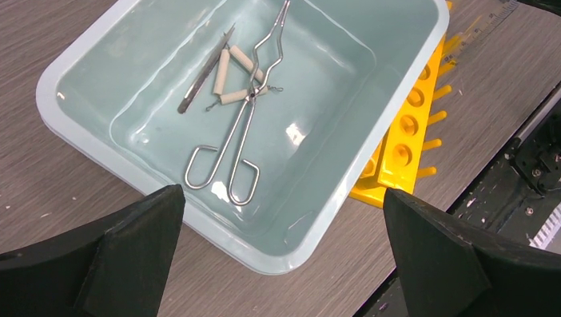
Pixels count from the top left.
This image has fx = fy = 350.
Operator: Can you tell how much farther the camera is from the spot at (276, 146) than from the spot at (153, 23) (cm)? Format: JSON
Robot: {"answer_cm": 11.8}
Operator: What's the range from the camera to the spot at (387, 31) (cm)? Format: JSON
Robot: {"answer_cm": 36.2}
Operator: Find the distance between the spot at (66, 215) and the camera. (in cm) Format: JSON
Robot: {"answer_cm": 33.8}
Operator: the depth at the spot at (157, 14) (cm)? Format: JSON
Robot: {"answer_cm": 27.6}
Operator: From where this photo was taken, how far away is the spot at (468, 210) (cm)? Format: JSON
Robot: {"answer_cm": 44.3}
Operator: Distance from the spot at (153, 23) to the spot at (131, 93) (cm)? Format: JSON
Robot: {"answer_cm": 7.5}
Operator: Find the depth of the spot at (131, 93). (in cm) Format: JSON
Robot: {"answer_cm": 32.2}
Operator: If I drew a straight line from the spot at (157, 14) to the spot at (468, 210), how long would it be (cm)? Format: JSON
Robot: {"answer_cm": 42.4}
